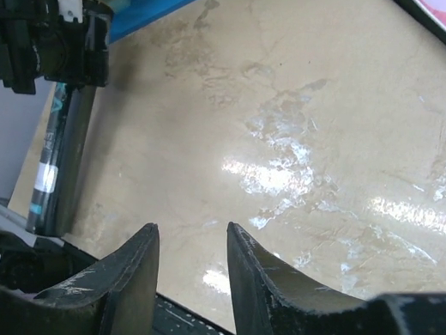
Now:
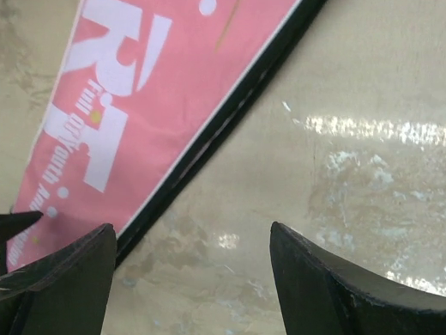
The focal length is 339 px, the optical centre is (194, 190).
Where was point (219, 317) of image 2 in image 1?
[338, 252]
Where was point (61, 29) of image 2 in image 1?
[242, 38]
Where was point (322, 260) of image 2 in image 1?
on the gripper
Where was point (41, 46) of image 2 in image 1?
[222, 48]
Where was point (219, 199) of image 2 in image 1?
[353, 160]
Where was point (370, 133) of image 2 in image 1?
out of view
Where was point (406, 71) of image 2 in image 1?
out of view
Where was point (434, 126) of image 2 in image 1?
out of view
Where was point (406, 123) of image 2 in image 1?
out of view
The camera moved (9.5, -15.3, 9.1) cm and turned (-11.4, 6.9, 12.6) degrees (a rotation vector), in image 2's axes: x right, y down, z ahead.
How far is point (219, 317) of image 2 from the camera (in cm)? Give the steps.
Match in image 1: (338, 252)
Lens distortion: small
With the camera's turn undone = (338, 252) rotated by (11.4, -6.9, -12.6) degrees = (293, 156)
Disparity in y = 156 − 317 = -161 px
Pixels from centre = 156 − 190 = -34 px
Depth = (focal length × move down − pixels from centre × move ahead) ÷ disparity = (339 × (-15.3) − (-34) × 9.1) ÷ (-161) = (-5186.7 − (-309.4)) ÷ (-161) = -4877.3 ÷ (-161) = 30.3 cm
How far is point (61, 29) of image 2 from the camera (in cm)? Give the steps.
Match in image 1: (242, 38)
Lens distortion: small
With the camera's turn undone = (242, 38) rotated by (11.4, -6.9, -12.6) degrees = (158, -54)
Disparity in x = 158 − 61 = 97 px
Pixels from centre = 158 − 194 = -36 px
Depth = (focal length × move right − pixels from centre × move ahead) ÷ disparity = (339 × 9.5 − (-36) × 9.1) ÷ 97 = (3220.5 − (-327.6)) ÷ 97 = 3548.1 ÷ 97 = 36.6 cm
